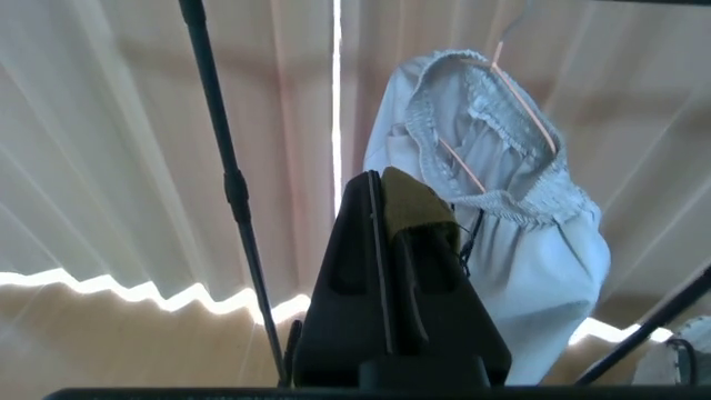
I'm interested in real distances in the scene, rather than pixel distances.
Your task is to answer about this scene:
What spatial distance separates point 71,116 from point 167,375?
2.604 ft

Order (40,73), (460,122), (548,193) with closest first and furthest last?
(548,193) < (460,122) < (40,73)

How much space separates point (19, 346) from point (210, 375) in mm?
661

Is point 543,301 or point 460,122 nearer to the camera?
point 543,301

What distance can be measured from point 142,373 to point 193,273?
333mm

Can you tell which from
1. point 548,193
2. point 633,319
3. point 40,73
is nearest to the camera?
point 548,193

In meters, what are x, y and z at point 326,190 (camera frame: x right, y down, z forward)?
(-0.056, -0.024, 0.829)

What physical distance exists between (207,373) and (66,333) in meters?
0.529

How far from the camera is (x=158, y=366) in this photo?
1.104 meters

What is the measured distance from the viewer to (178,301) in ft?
4.098

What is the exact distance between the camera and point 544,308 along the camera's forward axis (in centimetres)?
31.2

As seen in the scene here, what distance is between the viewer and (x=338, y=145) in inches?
28.54

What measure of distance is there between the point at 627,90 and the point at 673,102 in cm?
8.0

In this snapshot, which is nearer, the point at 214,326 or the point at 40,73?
the point at 40,73

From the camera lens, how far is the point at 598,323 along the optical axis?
1064 millimetres

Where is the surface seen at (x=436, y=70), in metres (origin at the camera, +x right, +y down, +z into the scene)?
(0.097, -0.148, 0.407)

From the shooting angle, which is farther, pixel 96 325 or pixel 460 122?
pixel 96 325

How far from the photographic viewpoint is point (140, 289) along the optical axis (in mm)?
1260

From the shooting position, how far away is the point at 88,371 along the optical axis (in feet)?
3.624

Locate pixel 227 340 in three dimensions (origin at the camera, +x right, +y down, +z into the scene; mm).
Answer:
(-395, 448, 1149)

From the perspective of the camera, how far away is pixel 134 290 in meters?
1.270

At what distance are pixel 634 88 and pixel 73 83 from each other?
3.085 feet

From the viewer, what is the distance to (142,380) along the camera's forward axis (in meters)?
1.083
